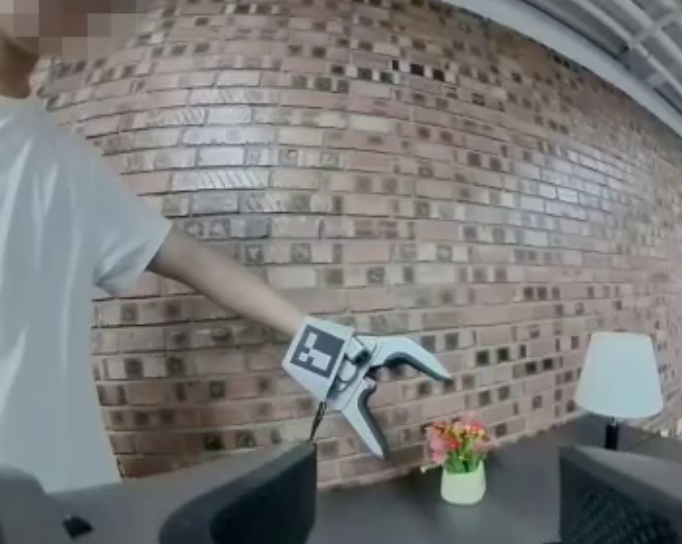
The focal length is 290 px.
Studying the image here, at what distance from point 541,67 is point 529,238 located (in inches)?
32.80

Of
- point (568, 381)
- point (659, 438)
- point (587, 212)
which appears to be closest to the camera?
point (659, 438)

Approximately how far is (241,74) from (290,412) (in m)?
0.890

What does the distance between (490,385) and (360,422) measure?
58.6 centimetres

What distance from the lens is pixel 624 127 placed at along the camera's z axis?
0.997 m

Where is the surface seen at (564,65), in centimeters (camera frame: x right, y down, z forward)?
(95.5, -103.3, 97.5)

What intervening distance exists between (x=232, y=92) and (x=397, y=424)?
3.223 ft

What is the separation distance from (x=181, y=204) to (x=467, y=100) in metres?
0.889

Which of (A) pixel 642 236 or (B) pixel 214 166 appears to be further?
(A) pixel 642 236

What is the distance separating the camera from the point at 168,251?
0.502m

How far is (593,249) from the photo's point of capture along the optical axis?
2.782 ft

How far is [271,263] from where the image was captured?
0.712m

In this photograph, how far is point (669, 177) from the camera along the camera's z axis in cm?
102.9

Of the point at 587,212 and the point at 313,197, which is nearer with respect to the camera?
the point at 313,197

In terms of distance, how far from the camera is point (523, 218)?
2.675ft

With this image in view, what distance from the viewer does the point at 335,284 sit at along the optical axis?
0.721m

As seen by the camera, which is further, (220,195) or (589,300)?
(589,300)

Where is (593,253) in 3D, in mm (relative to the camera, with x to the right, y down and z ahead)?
(944, -99, 846)

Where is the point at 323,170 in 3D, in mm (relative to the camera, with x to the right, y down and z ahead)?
(-51, -259, 756)

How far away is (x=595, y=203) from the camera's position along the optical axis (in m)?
0.880

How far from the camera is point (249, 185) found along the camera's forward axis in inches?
28.76

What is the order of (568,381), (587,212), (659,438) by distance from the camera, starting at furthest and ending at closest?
(587,212), (568,381), (659,438)

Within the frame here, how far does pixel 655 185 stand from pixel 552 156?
904 millimetres
